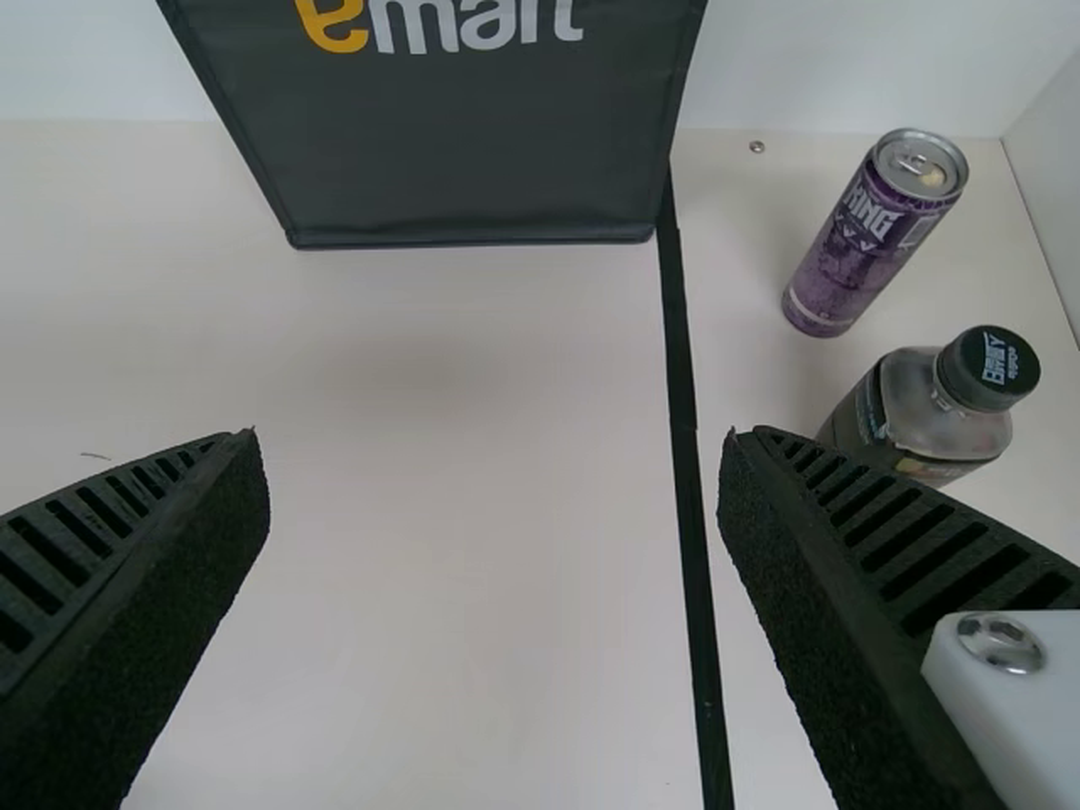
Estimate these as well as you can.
To stack the bottle at [928, 417] on top of the black strip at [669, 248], which way across the picture must the bottle at [928, 417] be moved, right or left?
(A) left
(B) right
Answer: (A) left
Which side of the bottle at [928, 417], right or left as the camera sees it, would you poke so that it slides farther from the black strip?
(A) left
(B) right
Answer: (A) left
